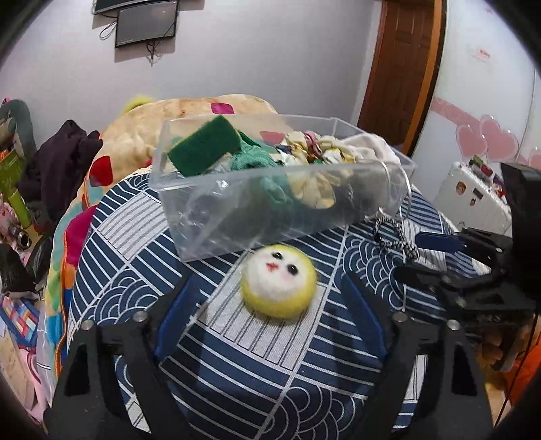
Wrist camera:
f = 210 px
Prompt: how much further back is the surface at (306, 63) compared to the surface at (324, 319)
I need it in centimetres. A rough figure will do.
Response: Around 127cm

Prompt: How far is the point at pixel (203, 147) from me, looking through this camera? I need it in centimetres. A rough figure will do.
Response: Around 17cm

Prompt: Range to the yellow plush at pixel (279, 286)? I need it in centimetres. A rough figure will do.
Response: Around 11cm

Prompt: Given the bin at pixel (271, 203) and the blue cloth at pixel (271, 355), return the one farther from the camera.
Response: The bin

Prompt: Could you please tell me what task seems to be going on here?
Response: It looks like soft toys are being picked up and put into a clear bin.

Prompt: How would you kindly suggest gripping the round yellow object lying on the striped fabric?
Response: Gently, around its sides.

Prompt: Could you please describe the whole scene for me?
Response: A clear plastic bin filled with soft, colourful items sits on a dark blue fabric with white stripes, and a round yellow plush-looking object lies in front of it. Black gripper fingers reach in from the bottom, and another black mechanical device is on the right. Behind the bin are a colourful blanket, a pale wall and a wooden door frame.

